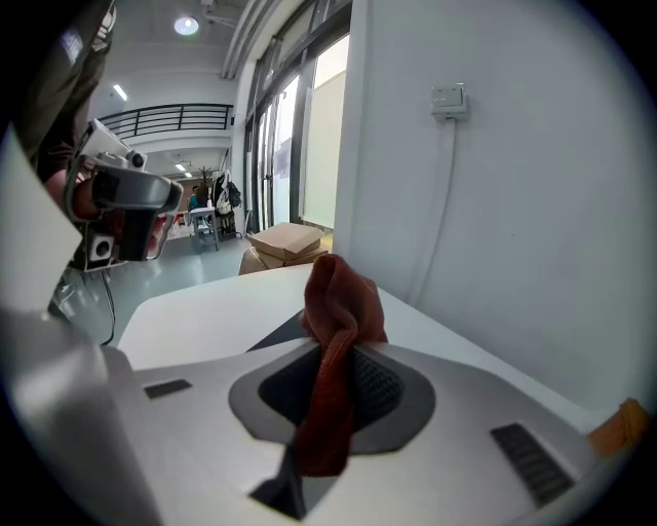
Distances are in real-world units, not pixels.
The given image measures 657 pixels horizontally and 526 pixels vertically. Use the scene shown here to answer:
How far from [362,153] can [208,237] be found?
3509 mm

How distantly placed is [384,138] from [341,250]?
1.355 feet

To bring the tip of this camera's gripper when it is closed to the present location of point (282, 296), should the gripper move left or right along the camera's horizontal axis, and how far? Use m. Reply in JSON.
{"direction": "left", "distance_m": 0.107}

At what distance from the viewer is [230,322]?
25.6 cm

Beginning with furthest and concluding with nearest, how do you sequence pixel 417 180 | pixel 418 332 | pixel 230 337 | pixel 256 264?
pixel 256 264, pixel 417 180, pixel 418 332, pixel 230 337

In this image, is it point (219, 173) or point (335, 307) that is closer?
point (335, 307)

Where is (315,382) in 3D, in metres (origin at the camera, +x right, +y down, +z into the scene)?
(-0.010, 0.079, 0.085)

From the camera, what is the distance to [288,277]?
0.42m

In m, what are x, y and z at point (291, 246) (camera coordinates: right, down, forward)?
(-0.141, -0.050, 0.526)

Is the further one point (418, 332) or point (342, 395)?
point (418, 332)

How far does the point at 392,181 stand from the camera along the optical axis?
40.6cm

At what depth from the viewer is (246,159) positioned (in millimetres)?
2896

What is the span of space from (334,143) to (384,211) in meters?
0.89

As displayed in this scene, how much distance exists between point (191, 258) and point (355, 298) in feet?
10.93

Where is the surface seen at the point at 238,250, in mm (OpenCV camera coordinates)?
(-1785, -198, 2720)

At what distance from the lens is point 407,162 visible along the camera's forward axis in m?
0.36

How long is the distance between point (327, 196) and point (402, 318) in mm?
1065

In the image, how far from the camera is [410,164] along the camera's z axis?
0.35m

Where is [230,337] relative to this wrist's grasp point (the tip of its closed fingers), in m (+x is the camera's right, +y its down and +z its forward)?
(-0.168, 0.080, 0.118)

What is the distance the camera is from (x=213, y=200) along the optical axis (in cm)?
291.1

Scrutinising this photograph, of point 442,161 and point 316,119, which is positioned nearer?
point 442,161

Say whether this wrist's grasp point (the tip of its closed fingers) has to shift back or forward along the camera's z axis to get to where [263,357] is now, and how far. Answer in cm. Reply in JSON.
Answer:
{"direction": "back", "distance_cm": 3.5}

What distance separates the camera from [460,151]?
0.25 m

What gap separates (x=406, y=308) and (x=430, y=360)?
0.29 m

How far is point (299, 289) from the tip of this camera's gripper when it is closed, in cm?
28.4

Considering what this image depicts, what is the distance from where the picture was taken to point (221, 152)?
138.24 inches

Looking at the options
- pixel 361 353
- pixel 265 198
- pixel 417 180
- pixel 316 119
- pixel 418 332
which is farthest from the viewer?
pixel 265 198
